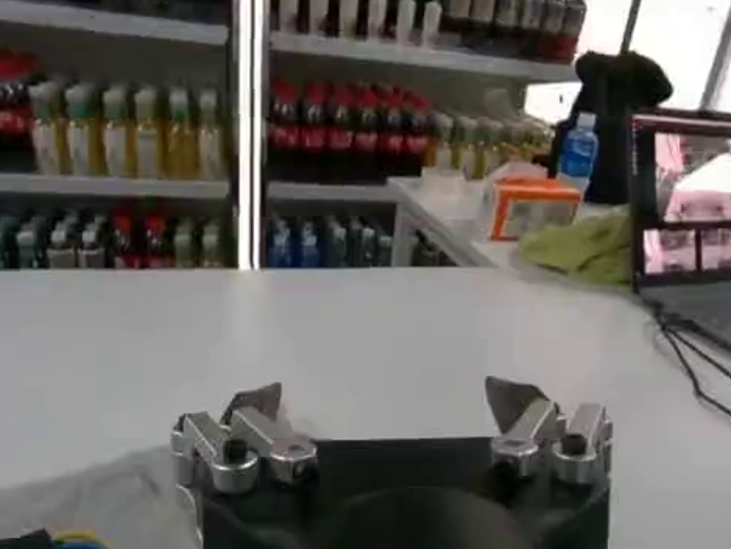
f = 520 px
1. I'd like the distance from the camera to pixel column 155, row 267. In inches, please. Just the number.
52.4
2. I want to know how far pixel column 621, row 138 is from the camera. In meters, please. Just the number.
1.186
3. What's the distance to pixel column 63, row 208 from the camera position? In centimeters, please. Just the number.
146.2
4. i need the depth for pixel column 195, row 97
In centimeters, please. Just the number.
129.0
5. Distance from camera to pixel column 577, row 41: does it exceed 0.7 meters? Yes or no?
yes
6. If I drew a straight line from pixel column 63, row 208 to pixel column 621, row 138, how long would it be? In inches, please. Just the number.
58.1
